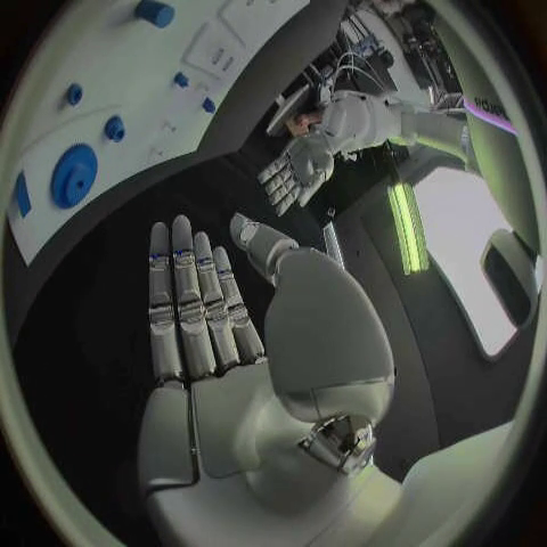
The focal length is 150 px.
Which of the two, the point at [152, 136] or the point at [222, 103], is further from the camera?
I think the point at [222, 103].
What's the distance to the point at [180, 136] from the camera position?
It's about 22.7 centimetres away.
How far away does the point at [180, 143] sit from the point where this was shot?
Around 24.4 centimetres.
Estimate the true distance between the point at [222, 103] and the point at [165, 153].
My estimate is 16.1 centimetres.
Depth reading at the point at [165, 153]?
Estimated at 22.2 centimetres.
